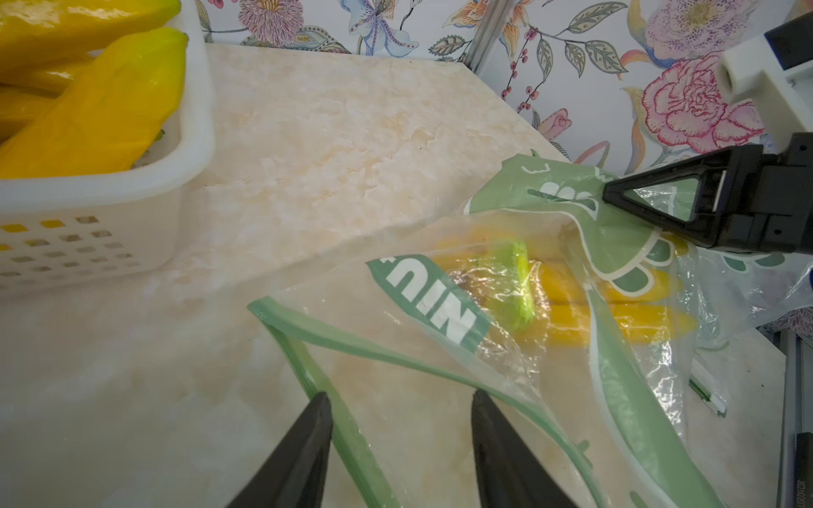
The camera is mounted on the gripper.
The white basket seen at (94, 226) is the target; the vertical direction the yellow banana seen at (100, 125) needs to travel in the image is down.
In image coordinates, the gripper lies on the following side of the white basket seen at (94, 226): right.
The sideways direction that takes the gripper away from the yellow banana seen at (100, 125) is right.
